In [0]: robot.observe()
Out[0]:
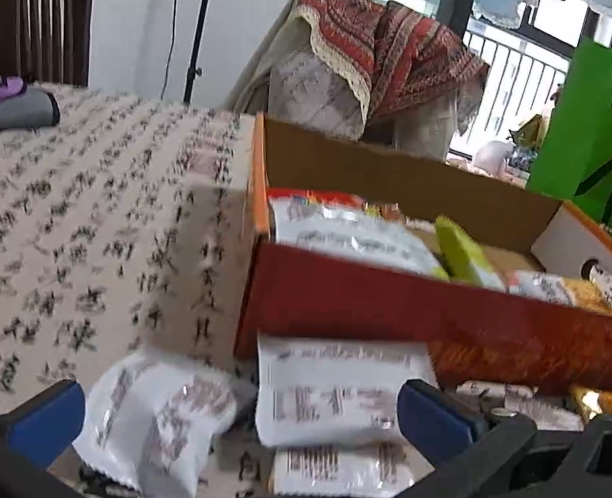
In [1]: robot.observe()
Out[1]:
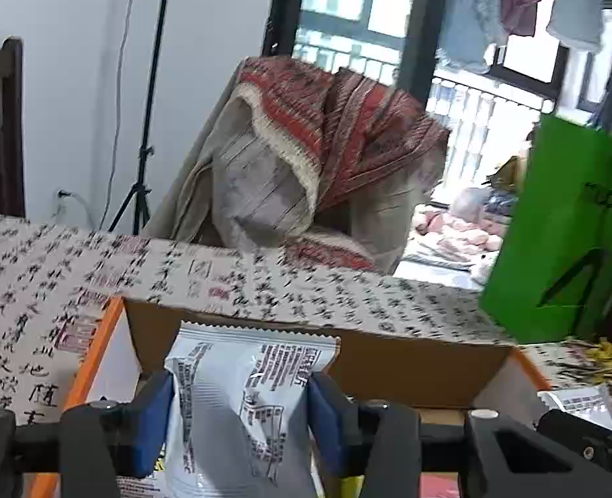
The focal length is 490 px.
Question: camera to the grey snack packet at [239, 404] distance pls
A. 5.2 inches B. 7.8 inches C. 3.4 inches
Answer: A

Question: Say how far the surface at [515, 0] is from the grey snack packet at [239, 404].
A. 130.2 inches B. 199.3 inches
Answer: A

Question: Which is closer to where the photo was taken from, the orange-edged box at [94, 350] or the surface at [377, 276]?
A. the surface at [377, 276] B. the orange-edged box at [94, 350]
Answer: B

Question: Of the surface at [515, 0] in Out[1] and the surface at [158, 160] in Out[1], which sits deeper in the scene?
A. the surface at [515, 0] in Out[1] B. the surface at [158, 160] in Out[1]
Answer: A

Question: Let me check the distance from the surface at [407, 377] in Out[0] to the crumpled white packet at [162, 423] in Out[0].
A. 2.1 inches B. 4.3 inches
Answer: B

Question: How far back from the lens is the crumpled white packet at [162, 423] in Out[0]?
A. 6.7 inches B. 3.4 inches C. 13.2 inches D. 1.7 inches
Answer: A

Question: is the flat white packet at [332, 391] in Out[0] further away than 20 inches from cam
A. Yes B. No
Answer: B

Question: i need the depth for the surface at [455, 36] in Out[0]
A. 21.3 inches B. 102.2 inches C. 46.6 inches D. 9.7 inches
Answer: C

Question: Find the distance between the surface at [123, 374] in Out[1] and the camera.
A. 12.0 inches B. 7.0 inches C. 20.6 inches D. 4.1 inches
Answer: A

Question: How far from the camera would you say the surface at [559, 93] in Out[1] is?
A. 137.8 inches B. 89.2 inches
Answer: A

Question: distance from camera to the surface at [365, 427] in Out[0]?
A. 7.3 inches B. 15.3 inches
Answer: A

